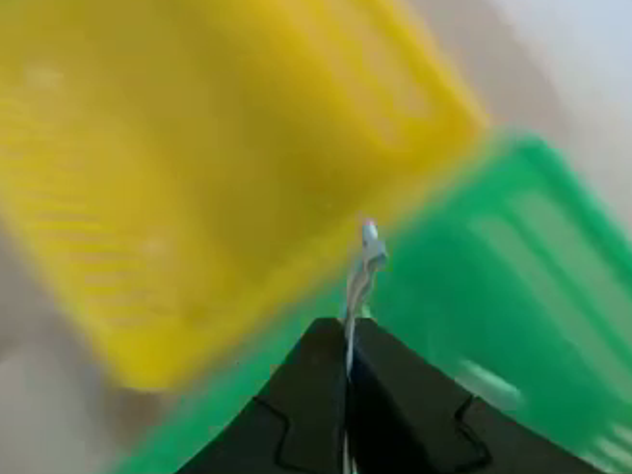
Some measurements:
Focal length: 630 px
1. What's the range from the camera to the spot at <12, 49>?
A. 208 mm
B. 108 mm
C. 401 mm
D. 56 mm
A
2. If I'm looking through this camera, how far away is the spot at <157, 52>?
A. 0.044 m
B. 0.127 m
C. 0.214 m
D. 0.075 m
C
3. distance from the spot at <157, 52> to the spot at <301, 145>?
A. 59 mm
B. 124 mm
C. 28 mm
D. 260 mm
A
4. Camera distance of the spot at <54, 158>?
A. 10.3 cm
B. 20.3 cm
B
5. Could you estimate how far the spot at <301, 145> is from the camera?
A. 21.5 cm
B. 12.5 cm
A
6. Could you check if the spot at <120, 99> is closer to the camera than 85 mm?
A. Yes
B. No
B
